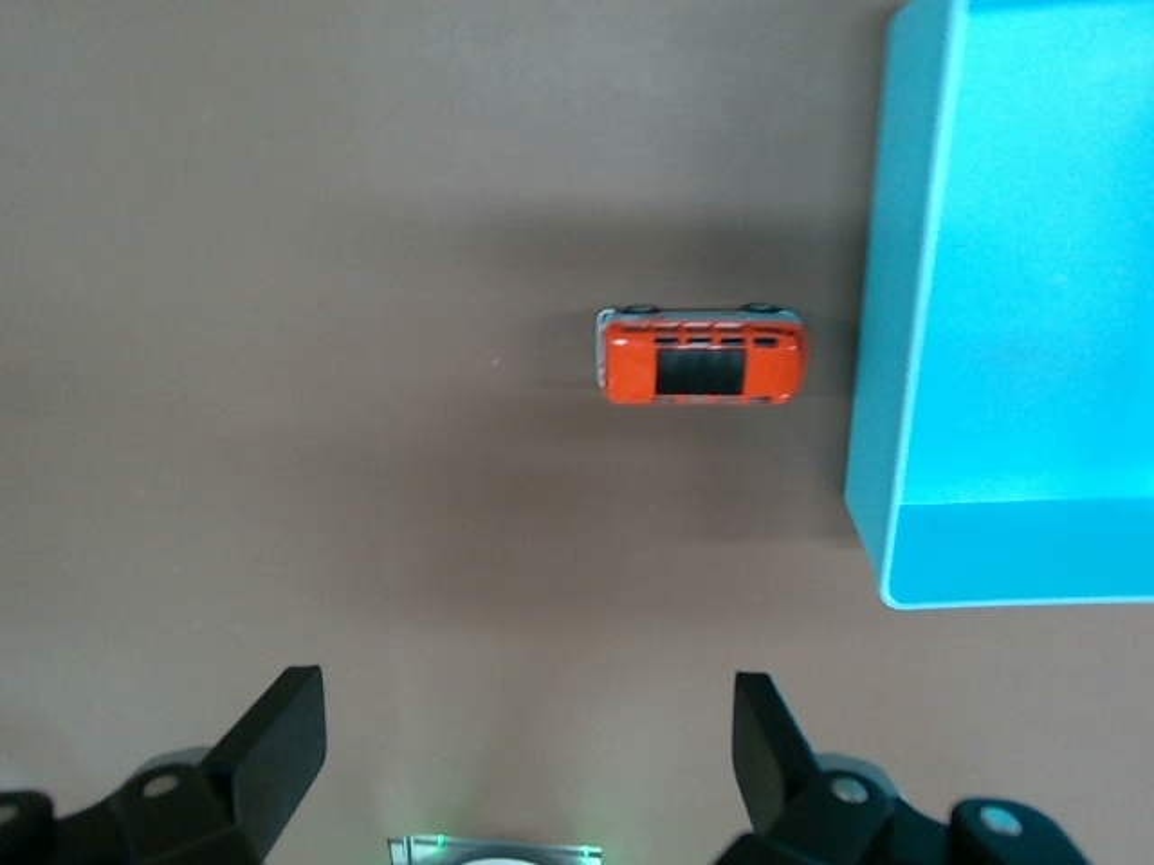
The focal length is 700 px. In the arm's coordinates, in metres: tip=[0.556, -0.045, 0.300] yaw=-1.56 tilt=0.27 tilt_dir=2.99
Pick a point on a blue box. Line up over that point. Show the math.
Blue box: pixel (999, 485)
Spot straight below the gripper: (580, 350)
Gap right in the image ~ 0.282 m
Gap up in the image ~ -0.092 m
Image right, in the arm's axes = (cos(yaw), sin(yaw)) = (cos(-1.56), sin(-1.56)) = (0.011, -1.000)
Image up, in the arm's axes = (-sin(yaw), cos(yaw)) = (1.000, 0.011)
Move = gap right * image right + gap up * image up = 0.282 * (0.011, -1.000) + (-0.092) * (1.000, 0.011) = (-0.089, -0.283) m
Target = tip + move = (0.556, -0.045) + (-0.089, -0.283) = (0.467, -0.328) m
Length of the move = sqrt((-0.089)**2 + (-0.283)**2) = 0.297 m
Lined up to begin with (within 0.02 m)? 0.297 >= 0.02, so no
